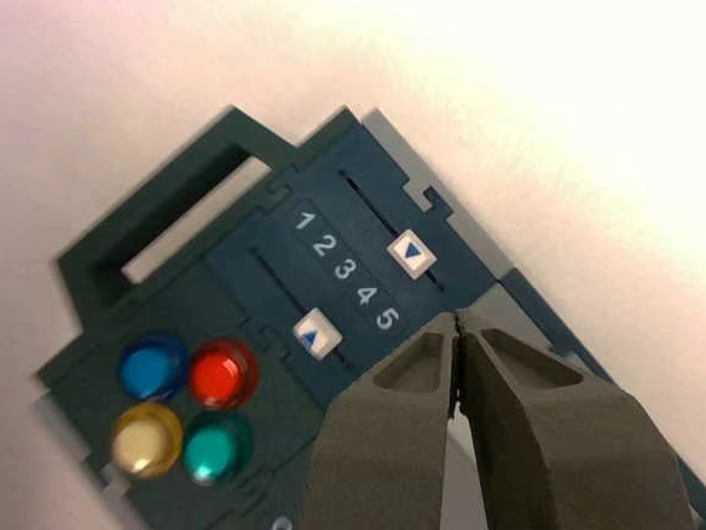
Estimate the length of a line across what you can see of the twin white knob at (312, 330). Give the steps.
Physical size ≈ 1.9 cm
Edge pixels: (302, 319), (332, 350)
Size in the image = √((332 - 302)² + (350 - 319)²) = 43 px
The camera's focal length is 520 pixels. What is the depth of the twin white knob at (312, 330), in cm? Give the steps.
Distance from the camera = focal length × physical size / size in the image = 520 × 1.9 / 43 = 23.0 cm
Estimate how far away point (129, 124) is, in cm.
33.6
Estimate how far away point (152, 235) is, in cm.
26.1
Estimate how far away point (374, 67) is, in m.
0.34
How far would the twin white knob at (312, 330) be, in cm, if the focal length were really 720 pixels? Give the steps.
Distance from the camera = focal length × physical size / size in the image = 720 × 1.9 / 43 = 31.8 cm
